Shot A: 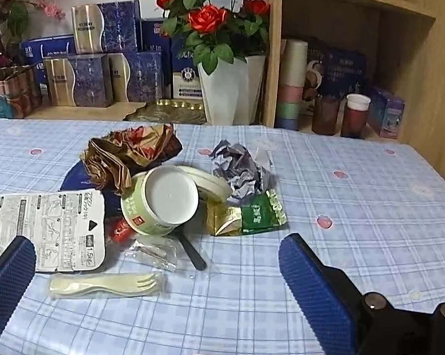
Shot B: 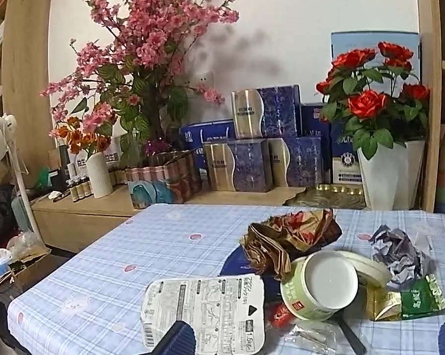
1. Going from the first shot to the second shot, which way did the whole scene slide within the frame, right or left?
Right
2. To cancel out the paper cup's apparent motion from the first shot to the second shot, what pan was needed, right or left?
Right
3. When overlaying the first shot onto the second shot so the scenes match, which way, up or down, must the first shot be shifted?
Down
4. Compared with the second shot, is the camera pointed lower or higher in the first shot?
Lower
